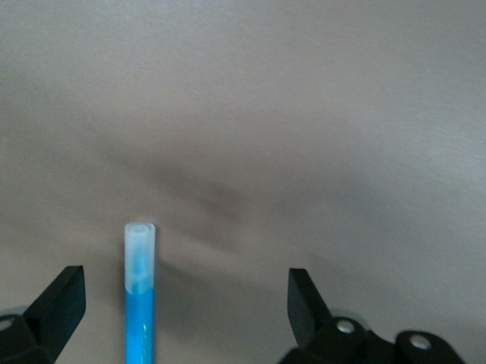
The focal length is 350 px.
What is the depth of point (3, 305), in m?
0.20
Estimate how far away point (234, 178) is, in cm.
17.8
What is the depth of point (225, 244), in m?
0.19
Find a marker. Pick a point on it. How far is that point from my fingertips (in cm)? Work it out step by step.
Where the fingertips would meet: pixel (190, 276), depth: about 16.4 cm
Marker: pixel (140, 233), depth: about 18.2 cm
Forward = object depth - fingertip depth = 18.2 - 16.4 = 1.8 cm
Right of the fingertips: about -2.7 cm
Down from the fingertips: about -1.6 cm
Distance = sqrt(forward^2 + right^2 + down^2) = sqrt(1.8^2 + (-2.7)^2 + (-1.6)^2) = 3.6 cm
